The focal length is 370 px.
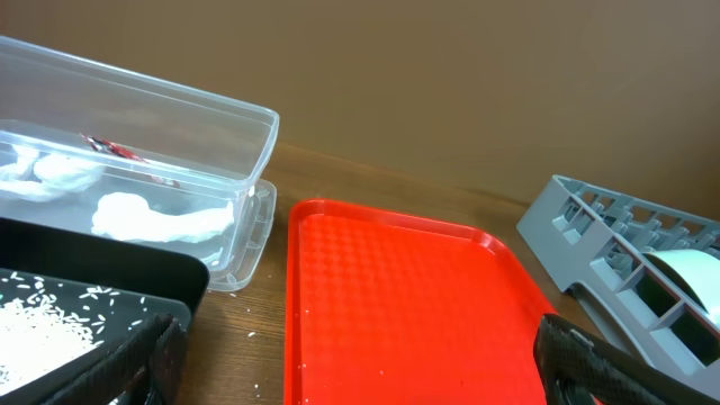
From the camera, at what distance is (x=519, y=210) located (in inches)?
25.77

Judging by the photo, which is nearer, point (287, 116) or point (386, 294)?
point (386, 294)

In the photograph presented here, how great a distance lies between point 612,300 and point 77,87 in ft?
2.05

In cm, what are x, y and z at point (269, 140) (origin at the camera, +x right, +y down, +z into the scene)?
(-8.4, -5.9, 33.9)

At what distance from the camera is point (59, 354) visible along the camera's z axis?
227 millimetres

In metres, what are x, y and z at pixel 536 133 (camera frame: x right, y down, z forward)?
(0.302, -0.121, 0.624)

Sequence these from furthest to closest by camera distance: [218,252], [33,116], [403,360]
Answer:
[33,116]
[218,252]
[403,360]

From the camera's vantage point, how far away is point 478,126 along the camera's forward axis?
612mm

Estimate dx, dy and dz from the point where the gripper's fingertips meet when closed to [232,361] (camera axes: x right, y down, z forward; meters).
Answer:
(-0.091, 0.080, 0.165)

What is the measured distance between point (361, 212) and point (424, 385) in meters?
0.23

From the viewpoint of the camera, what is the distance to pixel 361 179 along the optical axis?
0.57m

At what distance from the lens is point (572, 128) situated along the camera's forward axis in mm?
624

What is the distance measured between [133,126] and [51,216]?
13.2 centimetres

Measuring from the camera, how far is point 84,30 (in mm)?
505

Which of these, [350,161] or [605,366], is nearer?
[605,366]

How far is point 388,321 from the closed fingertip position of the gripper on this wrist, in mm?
253

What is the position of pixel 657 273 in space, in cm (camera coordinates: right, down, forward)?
(30.3, 7.2, 36.7)

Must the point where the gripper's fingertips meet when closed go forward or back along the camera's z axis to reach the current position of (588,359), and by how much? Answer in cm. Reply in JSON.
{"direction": "back", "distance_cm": 2.3}

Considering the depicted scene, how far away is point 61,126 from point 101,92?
0.216ft

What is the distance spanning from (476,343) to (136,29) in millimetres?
592

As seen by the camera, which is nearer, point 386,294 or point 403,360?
point 403,360

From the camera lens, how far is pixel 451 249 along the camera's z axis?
0.47 meters

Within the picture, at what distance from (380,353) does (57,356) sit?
0.22 meters

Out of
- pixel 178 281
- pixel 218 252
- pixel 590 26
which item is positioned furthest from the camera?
pixel 590 26

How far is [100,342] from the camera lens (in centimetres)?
24.1

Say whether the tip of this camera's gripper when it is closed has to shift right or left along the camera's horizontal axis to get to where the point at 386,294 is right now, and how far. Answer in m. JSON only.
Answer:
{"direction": "right", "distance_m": 0.027}

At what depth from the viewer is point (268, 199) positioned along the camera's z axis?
42.8cm
